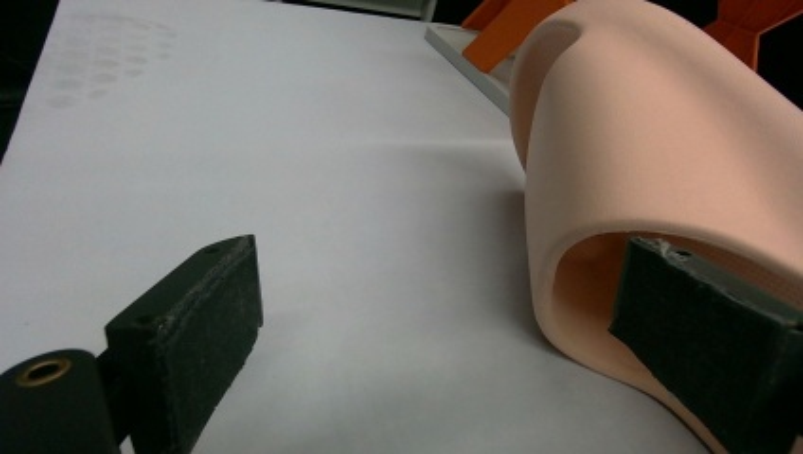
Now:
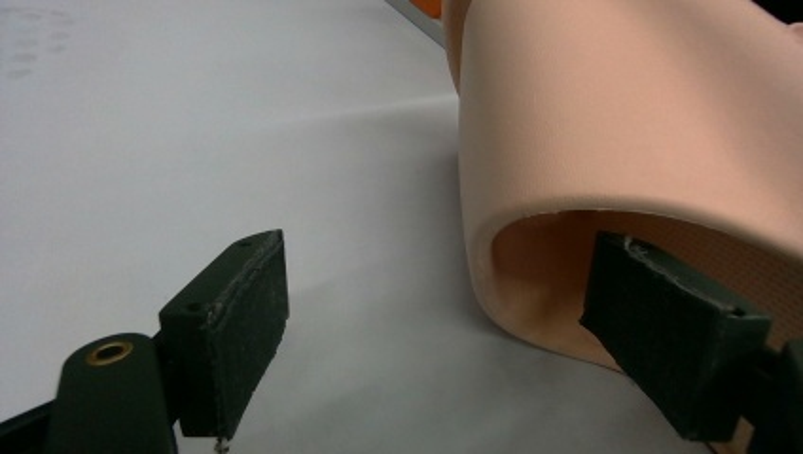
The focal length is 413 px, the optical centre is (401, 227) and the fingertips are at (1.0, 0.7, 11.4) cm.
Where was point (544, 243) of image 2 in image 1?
[603, 267]
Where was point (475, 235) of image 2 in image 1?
[550, 247]
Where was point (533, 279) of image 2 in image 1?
[586, 303]
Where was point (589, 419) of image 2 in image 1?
[618, 433]
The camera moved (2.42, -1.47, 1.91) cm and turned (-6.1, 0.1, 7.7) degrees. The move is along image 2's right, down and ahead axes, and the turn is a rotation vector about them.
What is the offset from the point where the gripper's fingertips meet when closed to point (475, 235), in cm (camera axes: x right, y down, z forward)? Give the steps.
Same point in image 1: (550, 247)
Lens distortion: small
Corrected for the turn = (550, 247) rotated by (6.1, -0.1, -7.7) degrees = (548, 183)
Parallax in x = 548 - 475 = 73 px
Pixels from centre = 548 - 401 = 147 px
Depth = (focal length * move right - pixels from centre * move ahead) / parallax = (413 * 2.42 - 147 * 1.91) / 73 = (999.46 - 280.77) / 73 = 718.69 / 73 = 9.8 cm
Right of the camera = (x - centre x) * depth / focal length = (475 - 401) * 9.8 / 413 = 1.8 cm
Down from the camera = (y - centre y) * depth / focal length = (235 - 227) * 9.8 / 413 = 0.2 cm
From the fingertips = (right, down, depth) - fingertips = (1.8, 0.2, 9.8) - (1.0, 0.7, 11.4) = (0.8, -0.5, -1.6) cm
If I closed now, would that point be between the fingertips? yes
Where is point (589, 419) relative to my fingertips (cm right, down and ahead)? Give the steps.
Same point in image 1: (618, 433)
Lens distortion: small
Corrected for the turn = (618, 433) rotated by (6.1, -0.1, -7.7) degrees = (630, 352)
Parallax in y = 352 - 419 = -67 px
Pixels from centre = 352 - 227 = 125 px
Depth = (focal length * move down - pixels from centre * move ahead) / parallax = (413 * (-1.47) - 125 * 1.91) / (-67) = (-607.11 - 238.75) / (-67) = -845.86 / (-67) = 12.6 cm
Right of the camera = (x - centre x) * depth / focal length = (589 - 401) * 12.6 / 413 = 5.7 cm
Down from the camera = (y - centre y) * depth / focal length = (419 - 227) * 12.6 / 413 = 5.9 cm
From the fingertips = (right, down, depth) - fingertips = (5.7, 5.9, 12.6) - (1.0, 0.7, 11.4) = (4.7, 5.2, 1.2) cm
If I closed now, would that point be between the fingertips? no
